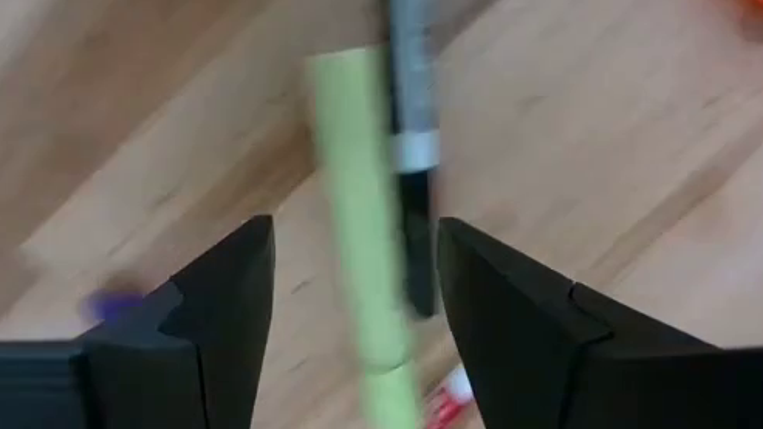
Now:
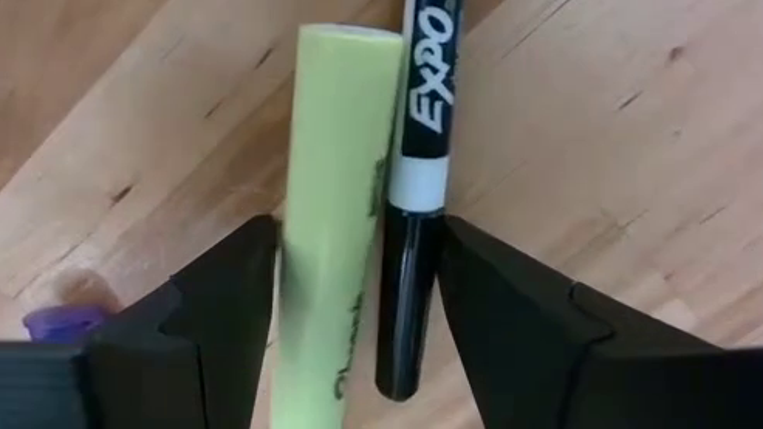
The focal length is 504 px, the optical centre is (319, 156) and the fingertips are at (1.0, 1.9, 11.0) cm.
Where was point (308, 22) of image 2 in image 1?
[313, 55]
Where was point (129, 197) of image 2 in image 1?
[170, 201]
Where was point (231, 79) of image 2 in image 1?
[253, 113]
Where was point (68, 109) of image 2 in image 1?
[130, 138]
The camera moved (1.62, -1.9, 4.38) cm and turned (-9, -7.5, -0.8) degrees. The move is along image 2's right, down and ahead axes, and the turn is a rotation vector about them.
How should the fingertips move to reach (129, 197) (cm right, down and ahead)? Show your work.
Same point in image 1: (170, 201)
Lens distortion: small
With the camera's turn undone = (170, 201) rotated by (9, 7.5, 0.8) degrees = (240, 120)
Disparity in x = 240 - 129 = 111 px
Pixels from centre = 240 - 319 = -79 px
Depth = (focal length * move right - pixels from centre * move ahead) / disparity = (504 * 1.62 - (-79) * 4.38) / 111 = (816.48 - (-346.02)) / 111 = 1162.5 / 111 = 10.5 cm
Right of the camera = (x - centre x) * depth / focal length = (129 - 319) * 10.5 / 504 = -4.0 cm
Down from the camera = (y - centre y) * depth / focal length = (197 - 156) * 10.5 / 504 = 0.9 cm
Offset = (right, down, depth) - fingertips = (-4.0, 0.9, 10.5) - (1.0, 1.9, 11.0) = (-5.0, -1.0, -0.5) cm
If I closed now, would that point be between the fingertips? maybe
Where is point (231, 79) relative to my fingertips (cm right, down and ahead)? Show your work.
Same point in image 1: (253, 113)
Lens distortion: small
With the camera's turn undone = (253, 113) rotated by (9, 7.5, 0.8) degrees = (320, 32)
Disparity in x = 320 - 231 = 89 px
Pixels from centre = 320 - 319 = 1 px
Depth = (focal length * move right - pixels from centre * move ahead) / disparity = (504 * 1.62 - 1 * 4.38) / 89 = (816.48 - 4.38) / 89 = 812.1 / 89 = 9.1 cm
Right of the camera = (x - centre x) * depth / focal length = (231 - 319) * 9.1 / 504 = -1.6 cm
Down from the camera = (y - centre y) * depth / focal length = (79 - 156) * 9.1 / 504 = -1.4 cm
Offset = (right, down, depth) - fingertips = (-1.6, -1.4, 9.1) - (1.0, 1.9, 11.0) = (-2.6, -3.3, -1.9) cm
If I closed now, would that point be between the fingertips? no
